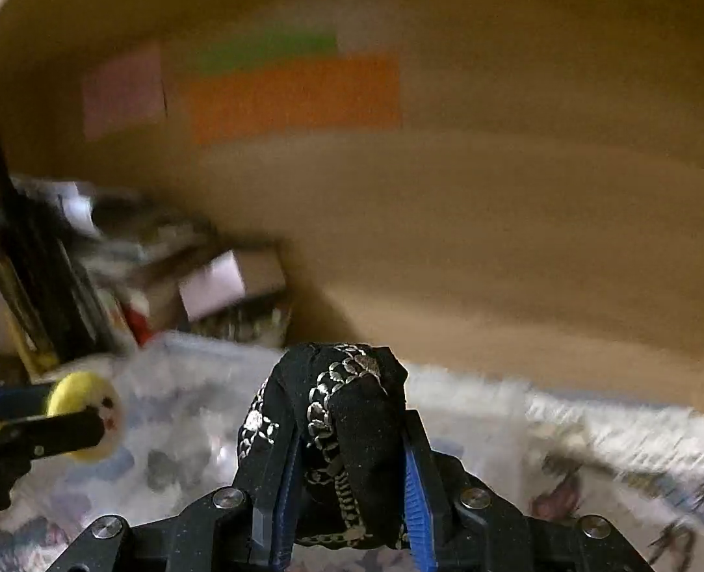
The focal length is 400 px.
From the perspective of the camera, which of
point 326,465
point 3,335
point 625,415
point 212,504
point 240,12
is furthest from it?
point 3,335

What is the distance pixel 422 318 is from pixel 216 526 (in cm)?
31.4

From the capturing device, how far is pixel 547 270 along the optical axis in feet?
0.984

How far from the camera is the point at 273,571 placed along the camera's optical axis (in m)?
0.056

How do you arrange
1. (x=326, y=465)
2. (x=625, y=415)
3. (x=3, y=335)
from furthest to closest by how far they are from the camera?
(x=3, y=335), (x=625, y=415), (x=326, y=465)

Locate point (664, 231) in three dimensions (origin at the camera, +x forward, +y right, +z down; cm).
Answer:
(24.5, 24.6, -5.0)

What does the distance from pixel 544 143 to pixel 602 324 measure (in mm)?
160

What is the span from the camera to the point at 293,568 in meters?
0.184

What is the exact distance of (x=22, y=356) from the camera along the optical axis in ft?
1.111

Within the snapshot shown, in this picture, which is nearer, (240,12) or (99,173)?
(240,12)

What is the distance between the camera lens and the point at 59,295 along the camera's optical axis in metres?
0.301

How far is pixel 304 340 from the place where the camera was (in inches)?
16.32

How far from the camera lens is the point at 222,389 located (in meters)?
0.318

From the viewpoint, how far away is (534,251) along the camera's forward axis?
0.981 ft

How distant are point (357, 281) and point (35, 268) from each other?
30.1cm

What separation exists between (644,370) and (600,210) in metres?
0.161

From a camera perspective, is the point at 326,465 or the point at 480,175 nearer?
the point at 326,465

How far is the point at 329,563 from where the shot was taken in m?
0.186

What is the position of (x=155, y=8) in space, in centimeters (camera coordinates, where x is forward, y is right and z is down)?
(29.3, -19.1, -28.2)

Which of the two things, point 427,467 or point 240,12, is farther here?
point 240,12

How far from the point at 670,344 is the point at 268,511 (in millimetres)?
368

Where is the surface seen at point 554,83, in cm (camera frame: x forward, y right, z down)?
(23.7, 14.4, -15.0)

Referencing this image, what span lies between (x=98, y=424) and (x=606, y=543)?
20.2 cm
